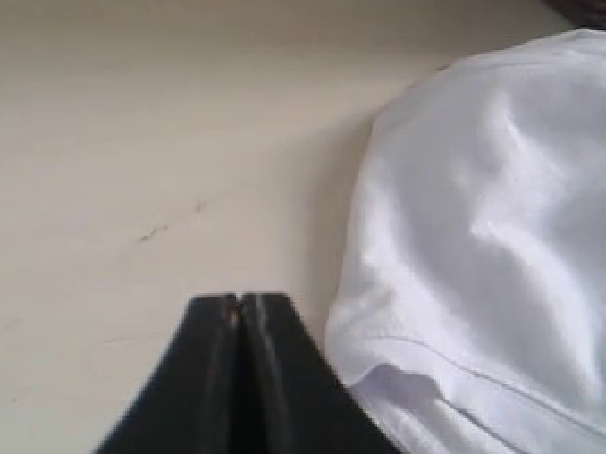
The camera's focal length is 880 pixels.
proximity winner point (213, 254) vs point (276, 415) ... point (276, 415)
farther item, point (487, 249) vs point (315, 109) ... point (315, 109)
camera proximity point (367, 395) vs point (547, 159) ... point (367, 395)
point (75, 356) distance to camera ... 0.331 meters
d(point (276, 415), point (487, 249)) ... 0.273 meters
